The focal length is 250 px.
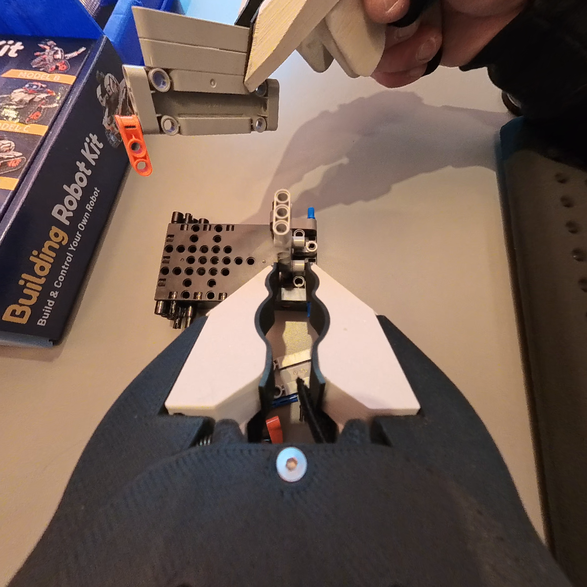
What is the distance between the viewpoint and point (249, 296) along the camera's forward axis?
0.11m

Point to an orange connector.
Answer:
(136, 147)

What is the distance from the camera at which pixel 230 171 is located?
8.56 inches

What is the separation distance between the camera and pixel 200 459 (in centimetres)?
5.0

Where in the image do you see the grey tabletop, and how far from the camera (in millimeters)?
(397, 254), 191 millimeters

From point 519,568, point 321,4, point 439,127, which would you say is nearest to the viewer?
point 519,568

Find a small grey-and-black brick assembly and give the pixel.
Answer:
(297, 251)

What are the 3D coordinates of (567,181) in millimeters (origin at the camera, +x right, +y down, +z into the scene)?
(203, -83, 183)

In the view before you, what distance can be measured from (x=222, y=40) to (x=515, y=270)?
233 millimetres

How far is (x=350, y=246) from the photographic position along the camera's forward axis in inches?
7.62

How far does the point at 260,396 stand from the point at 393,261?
157 millimetres

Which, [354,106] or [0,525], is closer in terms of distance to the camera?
[0,525]

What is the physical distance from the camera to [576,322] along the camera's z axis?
0.15 m

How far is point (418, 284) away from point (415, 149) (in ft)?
0.43

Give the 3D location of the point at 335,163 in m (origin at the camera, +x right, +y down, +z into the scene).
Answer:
(0.037, -0.116, 0.219)

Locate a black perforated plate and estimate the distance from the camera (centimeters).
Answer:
[203,260], 16.6 centimeters

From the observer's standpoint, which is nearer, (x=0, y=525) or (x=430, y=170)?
(x=0, y=525)

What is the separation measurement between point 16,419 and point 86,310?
0.251 ft

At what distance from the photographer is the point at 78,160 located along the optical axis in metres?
0.17

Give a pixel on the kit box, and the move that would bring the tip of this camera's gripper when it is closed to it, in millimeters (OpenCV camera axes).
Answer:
(54, 197), offset (-152, -46, 5)

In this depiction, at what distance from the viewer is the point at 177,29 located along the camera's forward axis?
0.318 feet

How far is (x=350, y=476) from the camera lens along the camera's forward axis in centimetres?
4.7
